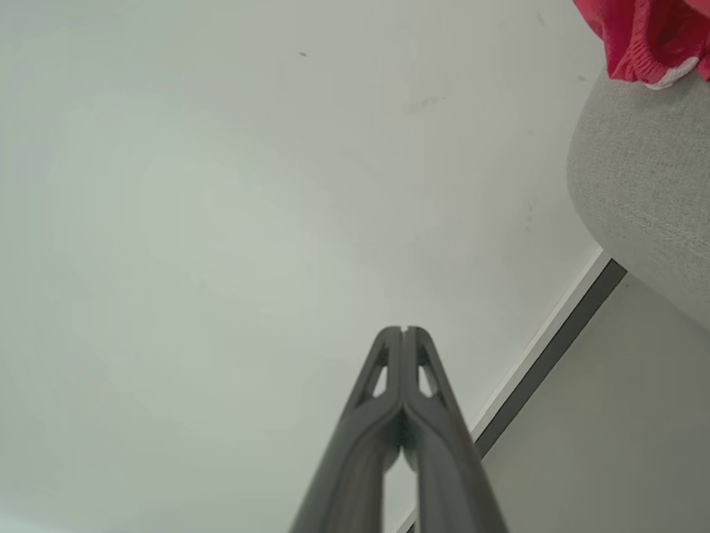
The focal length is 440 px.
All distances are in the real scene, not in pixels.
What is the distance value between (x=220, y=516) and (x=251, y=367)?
0.395 metres

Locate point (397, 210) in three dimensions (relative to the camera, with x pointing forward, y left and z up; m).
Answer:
(0.653, -0.063, 0.082)

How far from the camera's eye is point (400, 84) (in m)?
0.591

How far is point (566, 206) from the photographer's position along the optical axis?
0.640 meters

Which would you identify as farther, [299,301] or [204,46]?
[299,301]

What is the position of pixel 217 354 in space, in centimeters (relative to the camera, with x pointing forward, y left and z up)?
(75.1, 23.2, -15.0)

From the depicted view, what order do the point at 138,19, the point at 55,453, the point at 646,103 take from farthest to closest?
the point at 55,453, the point at 138,19, the point at 646,103

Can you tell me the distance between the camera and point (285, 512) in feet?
2.910

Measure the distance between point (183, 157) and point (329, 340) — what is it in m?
0.345

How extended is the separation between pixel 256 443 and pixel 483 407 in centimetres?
43.9

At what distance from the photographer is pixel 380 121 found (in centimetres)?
60.9

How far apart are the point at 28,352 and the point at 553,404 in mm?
907

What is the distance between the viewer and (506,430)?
833 millimetres

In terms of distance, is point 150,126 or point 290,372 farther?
point 290,372

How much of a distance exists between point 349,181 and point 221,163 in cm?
17.6

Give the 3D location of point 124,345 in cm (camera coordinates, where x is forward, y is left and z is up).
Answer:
(74.9, 37.9, -13.3)

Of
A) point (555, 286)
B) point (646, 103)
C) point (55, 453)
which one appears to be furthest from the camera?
point (55, 453)

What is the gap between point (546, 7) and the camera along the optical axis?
0.551m

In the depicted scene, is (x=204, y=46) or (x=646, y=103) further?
(x=204, y=46)

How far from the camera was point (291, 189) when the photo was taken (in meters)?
0.647

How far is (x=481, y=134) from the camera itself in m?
0.609

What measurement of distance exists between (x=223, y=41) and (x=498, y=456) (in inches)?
32.79

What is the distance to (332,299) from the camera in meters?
0.708
